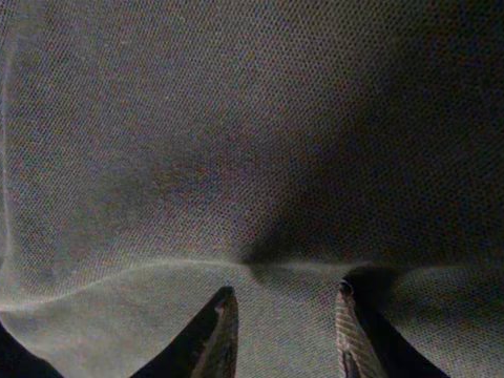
How far apart are the fingertips and the fabric near (x=254, y=146), in inches? Answer in JSON.
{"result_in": 1.8}
